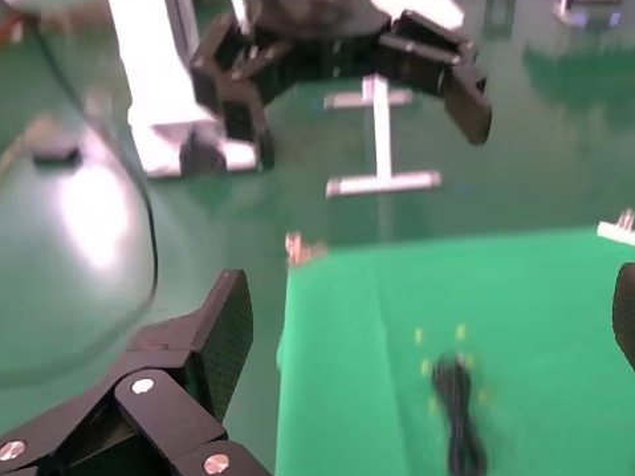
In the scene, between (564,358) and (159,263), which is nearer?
(564,358)

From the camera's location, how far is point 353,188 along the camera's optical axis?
127.3cm

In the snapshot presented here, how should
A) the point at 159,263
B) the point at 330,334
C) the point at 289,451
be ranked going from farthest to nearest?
1. the point at 159,263
2. the point at 330,334
3. the point at 289,451

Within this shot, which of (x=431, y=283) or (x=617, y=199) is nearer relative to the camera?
(x=431, y=283)

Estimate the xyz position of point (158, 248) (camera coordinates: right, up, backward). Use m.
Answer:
(-0.293, -0.021, -1.137)

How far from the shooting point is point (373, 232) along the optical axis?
1143 millimetres

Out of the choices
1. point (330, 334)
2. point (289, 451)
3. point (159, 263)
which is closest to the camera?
point (289, 451)

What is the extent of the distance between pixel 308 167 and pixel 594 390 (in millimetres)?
880

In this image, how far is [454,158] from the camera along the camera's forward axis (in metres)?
1.380

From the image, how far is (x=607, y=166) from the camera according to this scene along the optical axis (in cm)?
129.3

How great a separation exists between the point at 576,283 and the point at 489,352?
0.624ft

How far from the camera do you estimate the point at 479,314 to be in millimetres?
738

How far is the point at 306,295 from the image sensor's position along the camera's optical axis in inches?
31.16

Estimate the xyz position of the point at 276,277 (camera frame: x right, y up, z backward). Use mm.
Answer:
(-68, -71, -1038)

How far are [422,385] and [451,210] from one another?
0.604m

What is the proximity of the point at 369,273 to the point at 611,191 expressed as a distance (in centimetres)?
71.3

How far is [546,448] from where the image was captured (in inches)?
22.11

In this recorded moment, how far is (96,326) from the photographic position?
956 mm

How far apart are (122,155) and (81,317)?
576mm

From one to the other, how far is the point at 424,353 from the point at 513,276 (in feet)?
0.646

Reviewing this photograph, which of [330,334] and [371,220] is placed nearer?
[330,334]

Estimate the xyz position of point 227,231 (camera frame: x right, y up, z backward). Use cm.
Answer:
(-17.2, 1.2, -117.2)

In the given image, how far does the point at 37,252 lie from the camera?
1139mm
